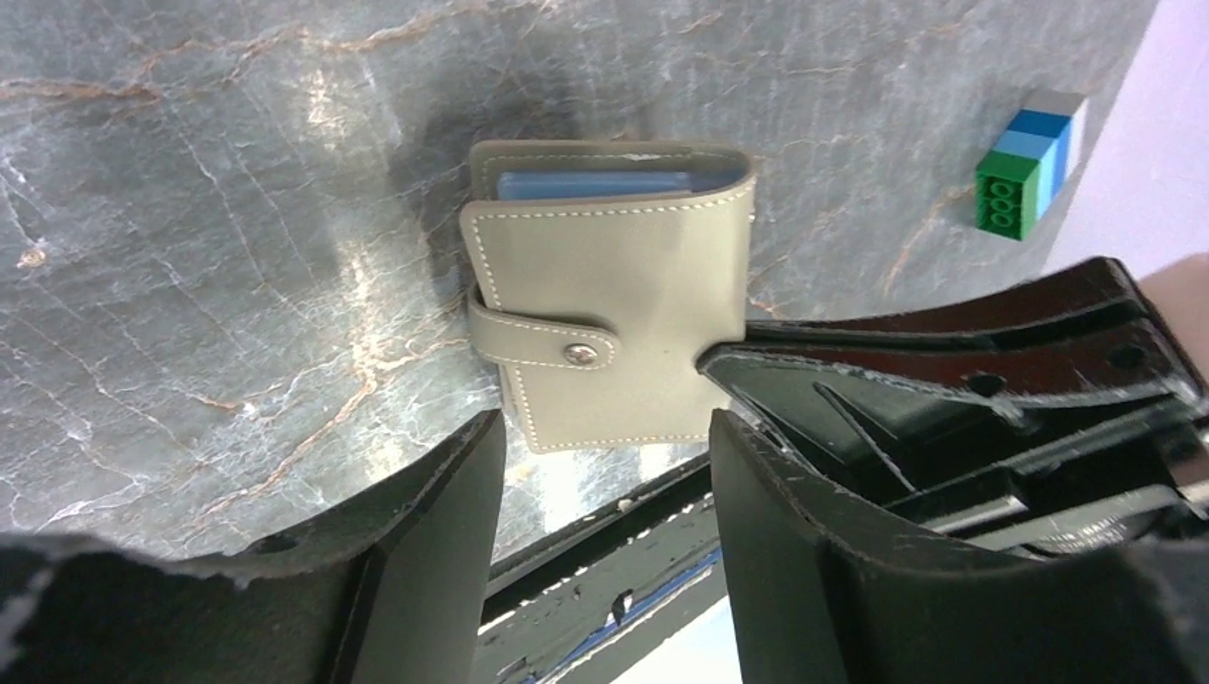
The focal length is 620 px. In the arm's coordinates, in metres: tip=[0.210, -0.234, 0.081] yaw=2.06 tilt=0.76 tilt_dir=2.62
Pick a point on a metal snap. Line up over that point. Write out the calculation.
Metal snap: pixel (580, 355)
Spot straight below the gripper: (504, 345)
Offset right in the image ≈ 0.018 m
Offset up in the image ≈ -0.004 m
Image right, in the arm's axes = (cos(yaw), sin(yaw)) = (cos(2.06), sin(2.06)) = (-0.470, 0.883)
Image up, in the arm's axes = (-sin(yaw), cos(yaw)) = (-0.883, -0.470)
Move = offset right × image right + offset up × image up = 0.018 × (-0.470, 0.883) + (-0.004) × (-0.883, -0.470) = (-0.005, 0.018) m
New position = tip + move = (0.210, -0.234) + (-0.005, 0.018) = (0.205, -0.216) m
Length of the move = √((-0.005)² + 0.018²) = 0.019 m
Lined up already (within 0.02 m)? 0.019 < 0.02, so yes
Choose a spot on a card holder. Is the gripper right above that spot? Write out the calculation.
Card holder: pixel (610, 291)
Spot straight below the gripper: (504, 345)
Offset right in the image ≈ 0.025 m
Offset up in the image ≈ 0.017 m
Image right, in the arm's axes = (cos(yaw), sin(yaw)) = (cos(2.06), sin(2.06)) = (-0.470, 0.883)
Image up, in the arm's axes = (-sin(yaw), cos(yaw)) = (-0.883, -0.470)
Move = offset right × image right + offset up × image up = 0.025 × (-0.470, 0.883) + 0.017 × (-0.883, -0.470) = (-0.027, 0.014) m
New position = tip + move = (0.210, -0.234) + (-0.027, 0.014) = (0.183, -0.220) m
Length of the move = √((-0.027)² + 0.014²) = 0.030 m
Lined up (within 0.02 m)? 0.030 ≥ 0.02, so no
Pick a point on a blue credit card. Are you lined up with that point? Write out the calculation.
Blue credit card: pixel (522, 184)
Spot straight below the gripper: (504, 345)
Offset right in the image ≈ 0.006 m
Offset up in the image ≈ 0.048 m
Image right, in the arm's axes = (cos(yaw), sin(yaw)) = (cos(2.06), sin(2.06)) = (-0.470, 0.883)
Image up, in the arm's axes = (-sin(yaw), cos(yaw)) = (-0.883, -0.470)
Move = offset right × image right + offset up × image up = 0.006 × (-0.470, 0.883) + 0.048 × (-0.883, -0.470) = (-0.045, -0.017) m
New position = tip + move = (0.210, -0.234) + (-0.045, -0.017) = (0.165, -0.251) m
Length of the move = √((-0.045)² + (-0.017)²) = 0.048 m
Lined up (within 0.02 m)? 0.048 ≥ 0.02, so no
